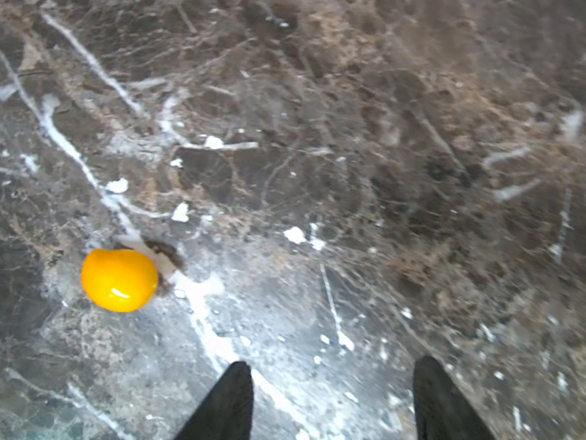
- the oval fruit seen at (119, 280) forward offset from the jaw tips along the gripper's axis: 65 millimeters
- the oval fruit seen at (119, 280) left/right from fingers: Left by 102 millimeters
